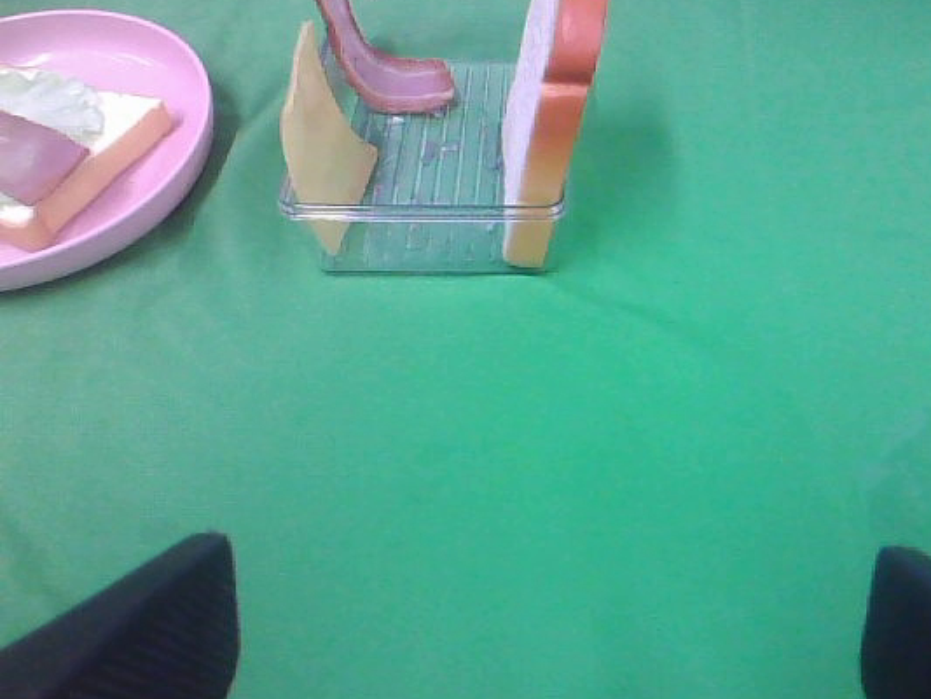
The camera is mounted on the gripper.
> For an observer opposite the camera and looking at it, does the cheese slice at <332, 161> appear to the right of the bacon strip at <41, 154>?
no
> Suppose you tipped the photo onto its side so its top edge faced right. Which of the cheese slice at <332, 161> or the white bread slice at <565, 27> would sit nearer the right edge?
the white bread slice
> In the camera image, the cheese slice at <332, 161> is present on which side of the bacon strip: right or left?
right
